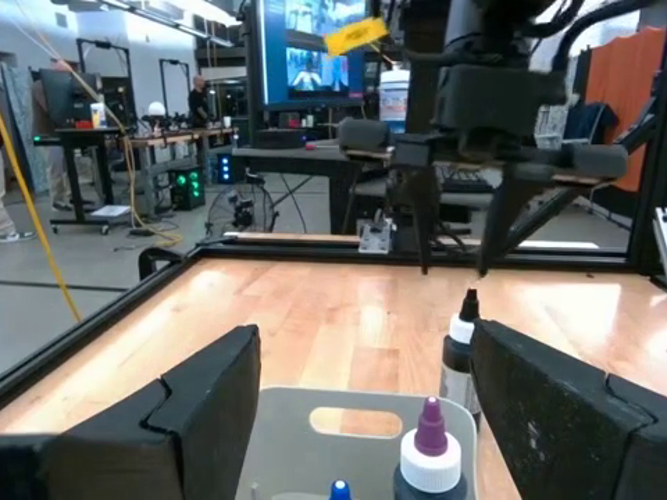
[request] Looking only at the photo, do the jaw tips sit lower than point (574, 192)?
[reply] Yes
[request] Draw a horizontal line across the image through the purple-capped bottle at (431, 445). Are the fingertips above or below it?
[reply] Above
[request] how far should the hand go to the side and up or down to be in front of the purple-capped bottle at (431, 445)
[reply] Right: 40 mm, then down: 95 mm
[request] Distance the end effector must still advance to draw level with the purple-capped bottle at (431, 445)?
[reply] Roughly 65 mm
